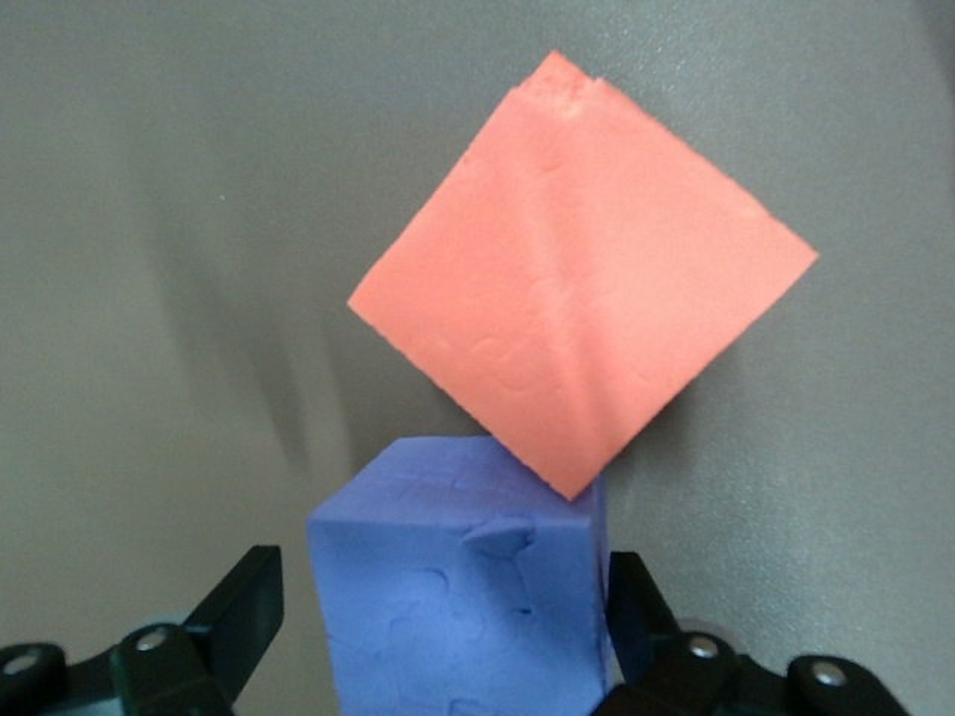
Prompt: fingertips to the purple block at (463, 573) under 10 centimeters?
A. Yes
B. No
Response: A.

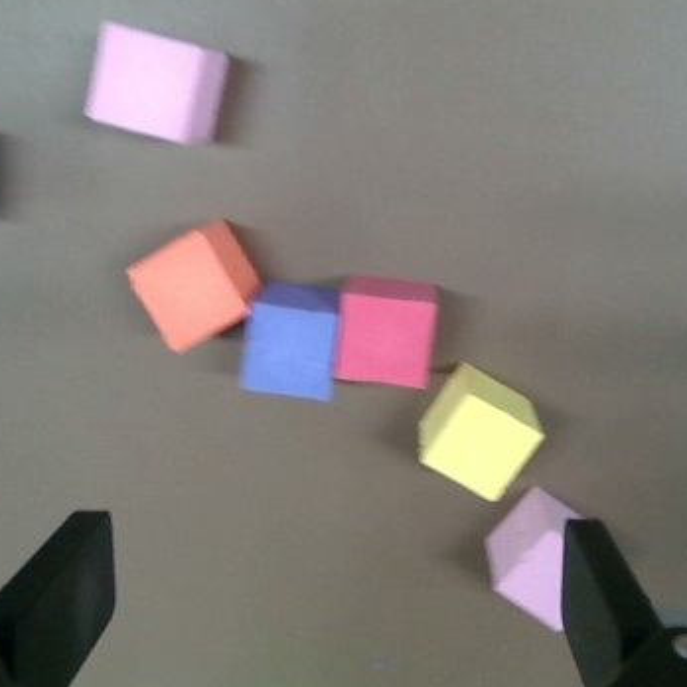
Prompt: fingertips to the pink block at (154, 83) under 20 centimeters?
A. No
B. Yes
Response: A.

